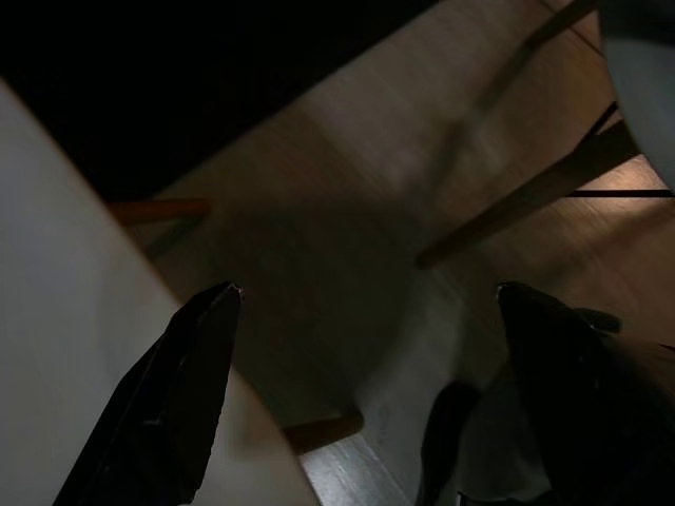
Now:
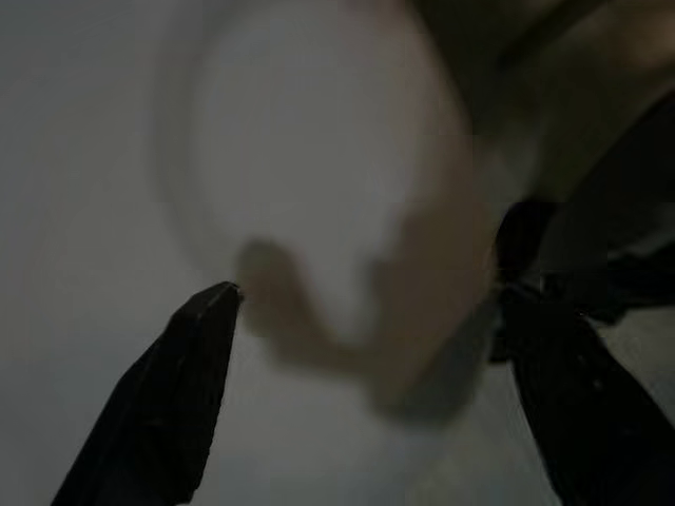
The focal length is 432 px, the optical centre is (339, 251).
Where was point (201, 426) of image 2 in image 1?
on the gripper
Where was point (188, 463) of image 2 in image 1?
on the gripper
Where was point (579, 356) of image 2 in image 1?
on the gripper
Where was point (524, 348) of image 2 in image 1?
on the gripper
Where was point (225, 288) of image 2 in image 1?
on the gripper
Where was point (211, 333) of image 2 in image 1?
on the gripper
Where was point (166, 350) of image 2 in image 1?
on the gripper
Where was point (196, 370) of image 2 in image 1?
on the gripper
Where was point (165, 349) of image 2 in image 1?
on the gripper
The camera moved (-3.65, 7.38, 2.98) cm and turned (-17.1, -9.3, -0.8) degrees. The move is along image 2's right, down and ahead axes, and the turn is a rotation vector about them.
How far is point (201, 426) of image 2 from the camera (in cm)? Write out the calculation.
In image 1: it moves with the camera, so can't triangulate
Estimated depth: about 8.4 cm
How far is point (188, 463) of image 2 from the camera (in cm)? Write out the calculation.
In image 1: it moves with the camera, so can't triangulate
Estimated depth: about 7.8 cm
